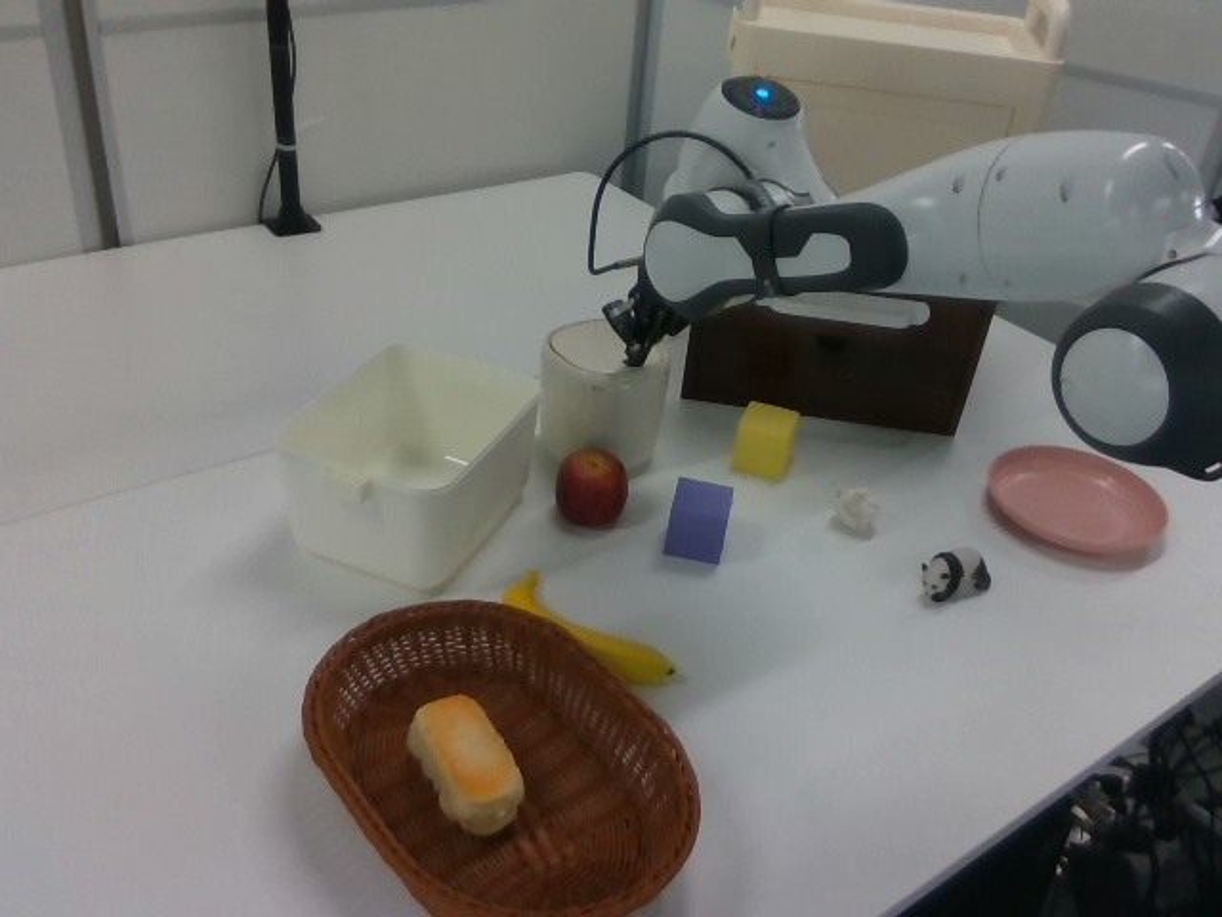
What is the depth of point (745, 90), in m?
0.971
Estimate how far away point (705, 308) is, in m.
0.938
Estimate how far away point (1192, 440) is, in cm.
62.8
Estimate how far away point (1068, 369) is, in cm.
66.5
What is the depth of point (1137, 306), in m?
0.636
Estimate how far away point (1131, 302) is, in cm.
63.9
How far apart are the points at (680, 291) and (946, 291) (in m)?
0.221
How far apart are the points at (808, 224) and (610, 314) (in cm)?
36.2
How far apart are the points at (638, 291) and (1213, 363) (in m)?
0.616
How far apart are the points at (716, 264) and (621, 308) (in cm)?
26.8
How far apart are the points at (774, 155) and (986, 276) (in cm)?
25.8
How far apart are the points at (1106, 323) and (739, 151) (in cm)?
41.0
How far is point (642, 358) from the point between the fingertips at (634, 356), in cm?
1.4
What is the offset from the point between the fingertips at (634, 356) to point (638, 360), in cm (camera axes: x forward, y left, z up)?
-1.4, -0.4, -0.5
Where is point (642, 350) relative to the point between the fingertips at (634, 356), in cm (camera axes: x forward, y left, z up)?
-2.8, -0.7, 0.4
